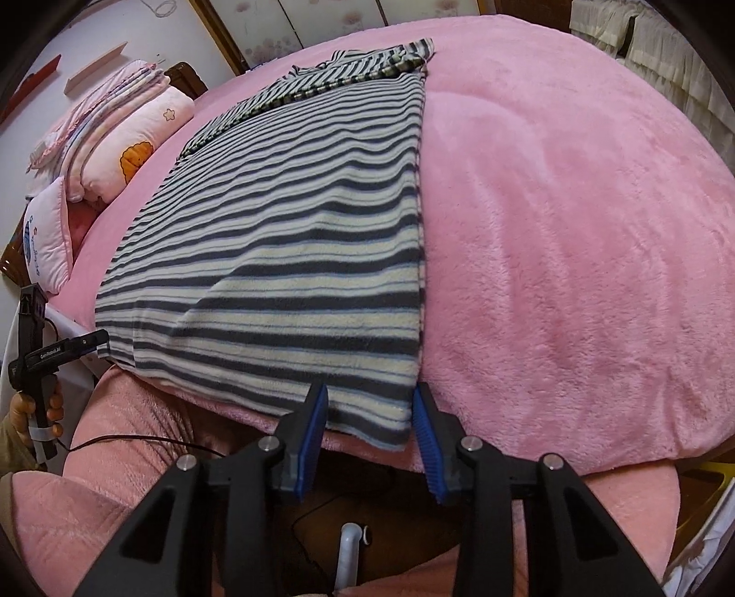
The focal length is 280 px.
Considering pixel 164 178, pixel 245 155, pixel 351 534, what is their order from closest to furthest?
pixel 245 155
pixel 164 178
pixel 351 534

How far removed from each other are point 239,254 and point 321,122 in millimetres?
156

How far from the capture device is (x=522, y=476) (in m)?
0.063

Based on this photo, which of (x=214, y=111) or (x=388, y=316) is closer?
(x=388, y=316)

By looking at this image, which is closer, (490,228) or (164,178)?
(490,228)

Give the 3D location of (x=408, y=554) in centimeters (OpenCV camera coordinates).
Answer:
(8.0, 50.1, 43.1)

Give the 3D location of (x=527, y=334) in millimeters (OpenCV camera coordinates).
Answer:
(63, 7, 100)

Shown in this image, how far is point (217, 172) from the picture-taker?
23.9cm

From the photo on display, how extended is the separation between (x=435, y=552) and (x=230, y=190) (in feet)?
2.254

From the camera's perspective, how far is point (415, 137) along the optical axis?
154 millimetres

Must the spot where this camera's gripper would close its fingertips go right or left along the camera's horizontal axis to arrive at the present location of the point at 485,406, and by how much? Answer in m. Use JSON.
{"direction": "right", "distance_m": 0.044}

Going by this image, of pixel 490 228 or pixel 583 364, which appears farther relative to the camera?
pixel 490 228

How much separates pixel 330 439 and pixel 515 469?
95mm

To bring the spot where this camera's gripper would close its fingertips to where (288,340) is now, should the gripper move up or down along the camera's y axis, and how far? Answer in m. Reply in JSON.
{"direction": "up", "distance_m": 0.025}

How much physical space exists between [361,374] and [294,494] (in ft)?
0.202

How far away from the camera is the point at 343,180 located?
0.153 metres

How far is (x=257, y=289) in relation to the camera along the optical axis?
139mm

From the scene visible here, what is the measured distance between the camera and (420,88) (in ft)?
0.654

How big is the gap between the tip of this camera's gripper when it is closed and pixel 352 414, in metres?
0.016

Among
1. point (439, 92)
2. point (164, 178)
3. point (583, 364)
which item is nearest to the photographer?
point (583, 364)

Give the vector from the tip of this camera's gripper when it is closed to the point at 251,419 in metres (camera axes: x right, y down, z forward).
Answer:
(-0.074, 0.026, 0.025)

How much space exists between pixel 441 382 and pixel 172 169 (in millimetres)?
516

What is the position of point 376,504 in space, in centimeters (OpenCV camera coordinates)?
(1.4, 39.5, 49.8)

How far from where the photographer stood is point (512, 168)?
0.128m

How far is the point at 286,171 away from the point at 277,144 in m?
0.069

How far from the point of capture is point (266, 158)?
0.212m

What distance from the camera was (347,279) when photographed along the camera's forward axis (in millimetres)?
125
